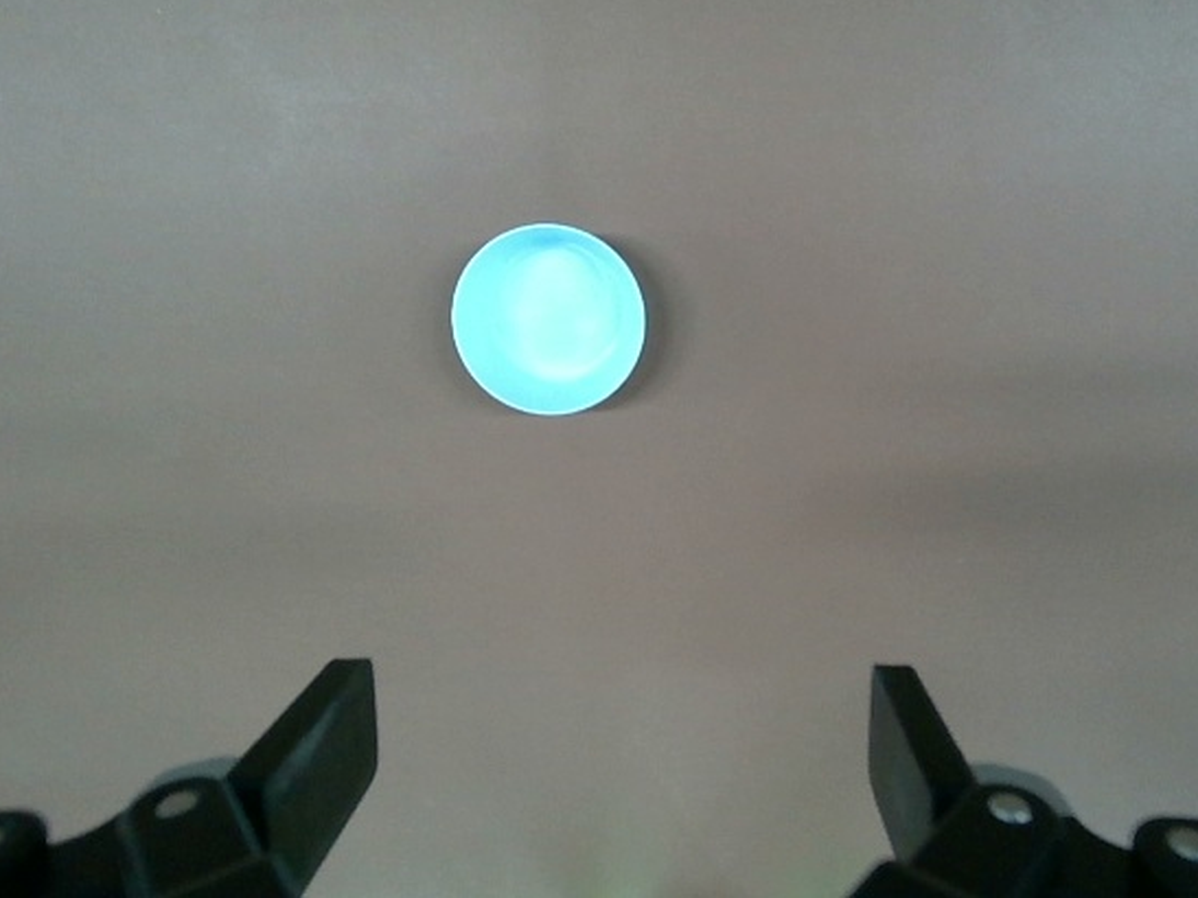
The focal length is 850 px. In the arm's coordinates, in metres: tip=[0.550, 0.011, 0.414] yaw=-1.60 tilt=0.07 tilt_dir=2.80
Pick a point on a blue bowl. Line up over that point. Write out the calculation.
Blue bowl: at (546, 301)
Spot straight below the gripper: (677, 352)
Offset right in the image ≈ -0.086 m
Offset up in the image ≈ 0.037 m
Image right, in the arm's axes = (cos(yaw), sin(yaw)) = (cos(-1.60), sin(-1.60)) = (-0.029, -1.000)
Image up, in the arm's axes = (-sin(yaw), cos(yaw)) = (1.000, -0.029)
Move = offset right × image right + offset up × image up = -0.086 × (-0.029, -1.000) + 0.037 × (1.000, -0.029) = (0.039, 0.085) m
Target = tip + move = (0.550, 0.011) + (0.039, 0.085) = (0.589, 0.096) m
Length of the move = √(0.039² + 0.085²) = 0.094 m
Lined up already (within 0.02 m)? 0.094 ≥ 0.02, so no
